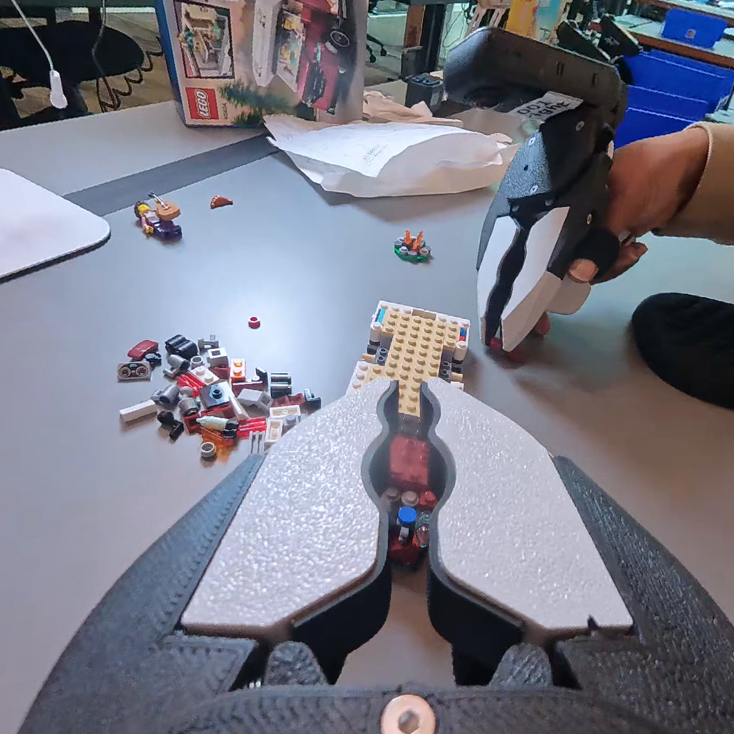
The surface at (270, 232) is further than the surface at (600, 381) by how much, in cm?
11 cm

The surface at (161, 112) is further than the surface at (182, 505) by how much, in cm?
39 cm

The surface at (533, 127) is further than the surface at (235, 650) by how much, in cm?
86 cm

Report the depth value at the surface at (401, 281). Answer in cm.
38 cm

